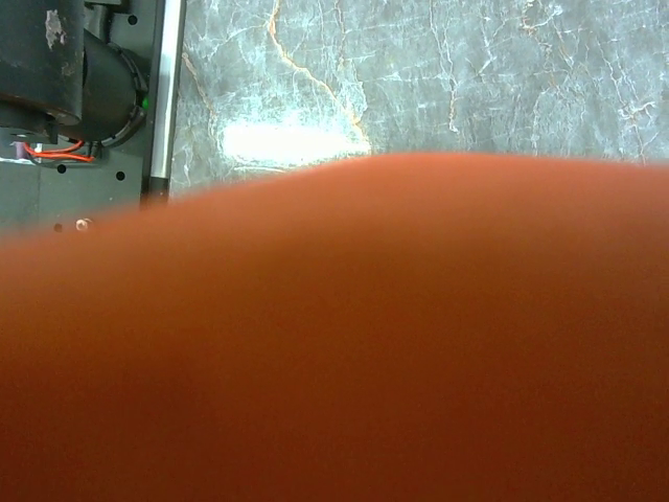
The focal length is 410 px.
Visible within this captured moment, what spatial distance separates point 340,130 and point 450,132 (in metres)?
0.074

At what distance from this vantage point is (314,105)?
275 mm

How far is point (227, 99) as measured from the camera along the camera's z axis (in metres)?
0.276

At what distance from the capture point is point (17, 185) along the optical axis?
0.912 feet

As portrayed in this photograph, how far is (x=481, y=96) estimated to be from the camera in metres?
0.272

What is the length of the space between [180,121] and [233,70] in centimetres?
5.0

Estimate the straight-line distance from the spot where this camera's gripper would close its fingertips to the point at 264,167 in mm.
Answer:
158

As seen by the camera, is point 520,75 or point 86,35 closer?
point 86,35

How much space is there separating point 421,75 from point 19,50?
218mm

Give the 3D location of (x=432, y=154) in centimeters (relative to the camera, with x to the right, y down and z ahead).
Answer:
(6.7, -6.6, 27.5)

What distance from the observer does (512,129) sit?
273 mm

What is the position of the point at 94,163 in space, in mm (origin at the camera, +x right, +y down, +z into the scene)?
(-159, -59, 271)

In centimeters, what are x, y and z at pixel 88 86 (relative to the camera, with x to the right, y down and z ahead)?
(-13.3, -9.0, 22.1)

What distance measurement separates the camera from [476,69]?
27.0 centimetres

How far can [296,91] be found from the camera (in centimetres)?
27.4

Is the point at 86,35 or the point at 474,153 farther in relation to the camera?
the point at 474,153

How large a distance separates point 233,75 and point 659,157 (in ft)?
0.957

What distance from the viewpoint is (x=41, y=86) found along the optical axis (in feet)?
0.518

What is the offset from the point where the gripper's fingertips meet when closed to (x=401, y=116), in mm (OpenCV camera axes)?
(48, -111, 125)

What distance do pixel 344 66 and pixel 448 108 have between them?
0.075 meters

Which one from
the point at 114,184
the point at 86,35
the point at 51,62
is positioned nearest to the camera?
the point at 51,62

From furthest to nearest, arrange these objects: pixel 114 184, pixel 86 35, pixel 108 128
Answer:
pixel 114 184, pixel 108 128, pixel 86 35

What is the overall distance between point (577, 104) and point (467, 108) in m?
0.073

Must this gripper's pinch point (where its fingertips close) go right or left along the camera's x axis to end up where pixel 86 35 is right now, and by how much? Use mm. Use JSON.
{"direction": "left", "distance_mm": 136}

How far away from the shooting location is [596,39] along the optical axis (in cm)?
26.6

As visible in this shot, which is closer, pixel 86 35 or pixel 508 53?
pixel 86 35
